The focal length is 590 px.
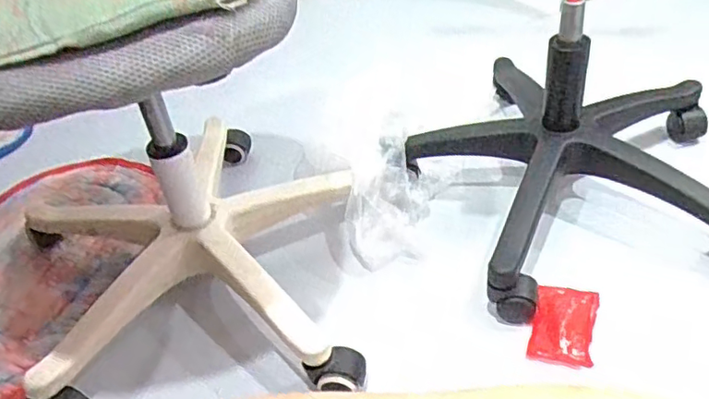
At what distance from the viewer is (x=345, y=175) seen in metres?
0.821

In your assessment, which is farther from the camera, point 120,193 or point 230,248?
point 120,193

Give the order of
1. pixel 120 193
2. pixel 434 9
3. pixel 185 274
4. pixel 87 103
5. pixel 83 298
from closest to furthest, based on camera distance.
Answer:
1. pixel 87 103
2. pixel 185 274
3. pixel 83 298
4. pixel 120 193
5. pixel 434 9

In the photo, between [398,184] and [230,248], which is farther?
[398,184]

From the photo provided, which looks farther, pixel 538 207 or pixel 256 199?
pixel 256 199

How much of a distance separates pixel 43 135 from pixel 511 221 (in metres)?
1.009

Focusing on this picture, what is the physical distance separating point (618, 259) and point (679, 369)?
0.185m

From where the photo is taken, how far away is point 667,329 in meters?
0.648

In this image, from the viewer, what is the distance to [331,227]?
0.858 metres

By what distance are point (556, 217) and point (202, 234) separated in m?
0.482

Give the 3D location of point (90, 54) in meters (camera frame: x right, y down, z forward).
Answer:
(-0.182, -0.101, 0.405)

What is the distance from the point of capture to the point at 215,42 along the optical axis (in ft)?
1.434

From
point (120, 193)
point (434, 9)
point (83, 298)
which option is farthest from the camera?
point (434, 9)

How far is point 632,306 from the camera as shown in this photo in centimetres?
68.8

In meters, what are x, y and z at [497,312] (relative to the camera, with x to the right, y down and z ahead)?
(0.175, 0.139, 0.717)

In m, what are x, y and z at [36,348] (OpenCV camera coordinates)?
(-0.414, 0.194, 0.762)

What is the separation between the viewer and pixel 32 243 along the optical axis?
0.862 m

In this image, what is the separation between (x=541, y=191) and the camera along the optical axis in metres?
0.724

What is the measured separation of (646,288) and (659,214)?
13.6cm

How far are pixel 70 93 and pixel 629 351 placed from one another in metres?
0.597

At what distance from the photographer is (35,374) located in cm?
62.1

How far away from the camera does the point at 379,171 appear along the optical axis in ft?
2.697
